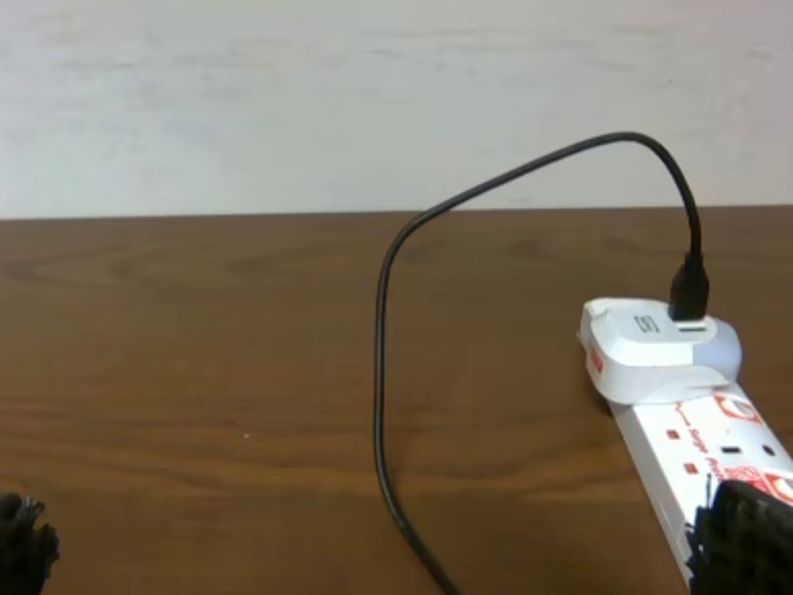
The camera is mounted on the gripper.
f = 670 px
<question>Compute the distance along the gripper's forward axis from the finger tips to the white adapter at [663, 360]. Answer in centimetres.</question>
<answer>Around 20.9 cm.</answer>
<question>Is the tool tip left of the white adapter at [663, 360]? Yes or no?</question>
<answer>Yes.</answer>
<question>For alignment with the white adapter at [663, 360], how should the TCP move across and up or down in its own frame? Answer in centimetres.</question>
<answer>Right: 14.7 cm, down: 8.4 cm.</answer>
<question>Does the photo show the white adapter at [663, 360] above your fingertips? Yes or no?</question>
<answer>Yes.</answer>
